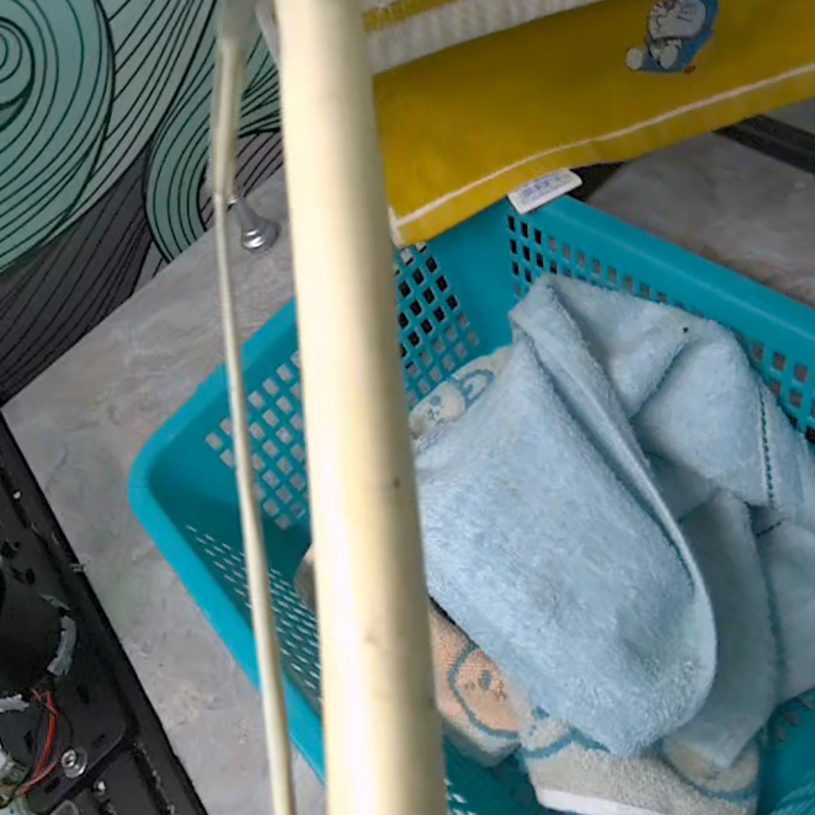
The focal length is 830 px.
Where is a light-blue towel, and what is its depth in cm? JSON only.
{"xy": [660, 565], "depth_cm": 32.4}
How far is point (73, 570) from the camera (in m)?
0.565
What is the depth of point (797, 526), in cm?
36.5
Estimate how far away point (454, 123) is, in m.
0.430
